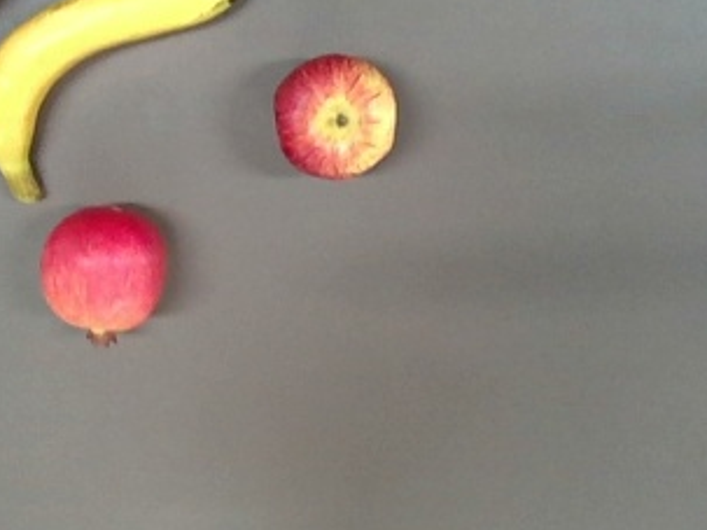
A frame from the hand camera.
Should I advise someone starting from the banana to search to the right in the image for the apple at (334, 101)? Yes
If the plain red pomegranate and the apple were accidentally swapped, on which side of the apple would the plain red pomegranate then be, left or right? Right
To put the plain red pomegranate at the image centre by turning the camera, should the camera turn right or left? Left
